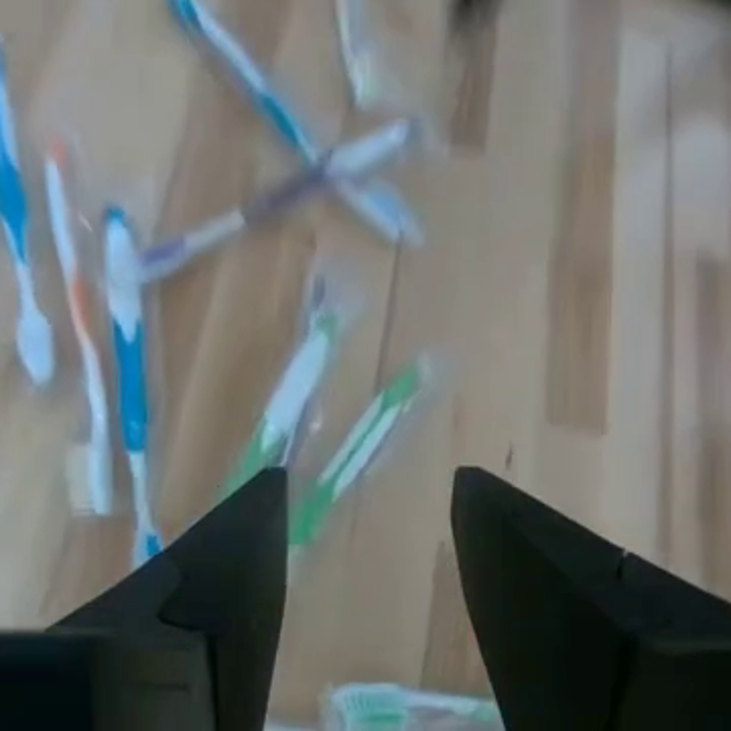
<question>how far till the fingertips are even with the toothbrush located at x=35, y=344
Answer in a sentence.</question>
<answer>In the pointing direction, the distance still to close between the jaws and the toothbrush located at x=35, y=344 is 0.176 meters.</answer>
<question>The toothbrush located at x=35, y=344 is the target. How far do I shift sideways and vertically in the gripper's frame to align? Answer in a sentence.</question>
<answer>It's 0.136 meters to the left and 0.031 meters down in the gripper's frame.</answer>
